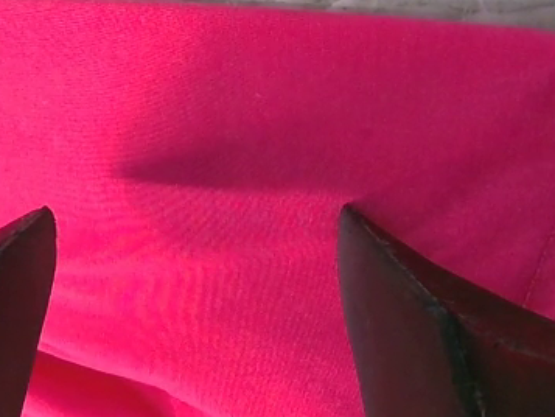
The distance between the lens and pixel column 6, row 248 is 11 centimeters.
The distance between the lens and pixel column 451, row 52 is 12 centimeters.
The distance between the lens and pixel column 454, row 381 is 8 centimeters.
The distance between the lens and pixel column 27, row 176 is 16 centimeters.
